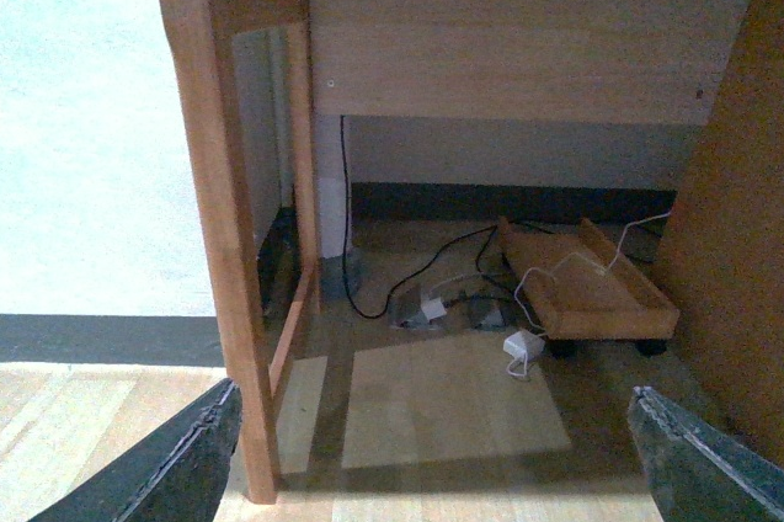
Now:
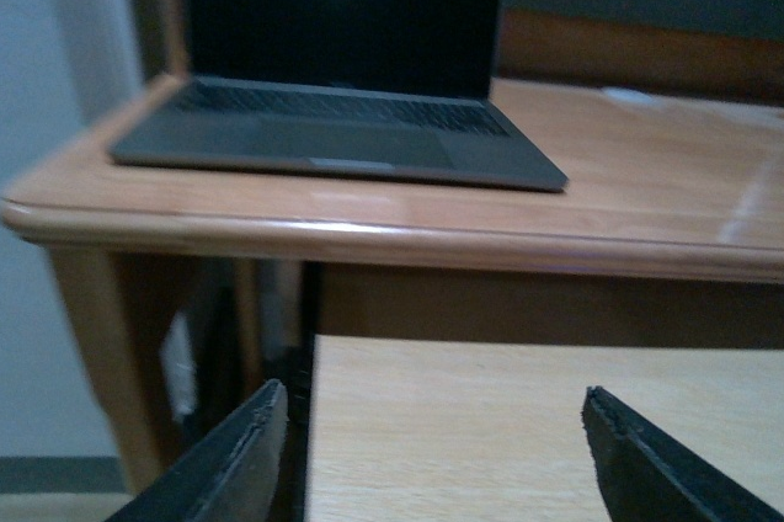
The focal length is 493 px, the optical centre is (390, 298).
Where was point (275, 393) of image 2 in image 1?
on the gripper
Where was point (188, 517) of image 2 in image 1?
on the gripper
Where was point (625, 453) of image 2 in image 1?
on the gripper
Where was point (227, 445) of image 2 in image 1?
on the gripper
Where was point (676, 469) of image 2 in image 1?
on the gripper
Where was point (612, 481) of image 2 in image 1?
on the gripper
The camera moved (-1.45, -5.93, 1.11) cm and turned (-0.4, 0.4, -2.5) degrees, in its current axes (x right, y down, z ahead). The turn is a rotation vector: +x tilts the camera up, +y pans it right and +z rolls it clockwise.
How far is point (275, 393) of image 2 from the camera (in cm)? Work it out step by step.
Match in image 1: it moves with the camera, so can't triangulate
Depth by eye ≈ 9.5 cm
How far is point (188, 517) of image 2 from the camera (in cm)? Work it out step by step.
Match in image 1: it moves with the camera, so can't triangulate
Depth by eye ≈ 6.4 cm
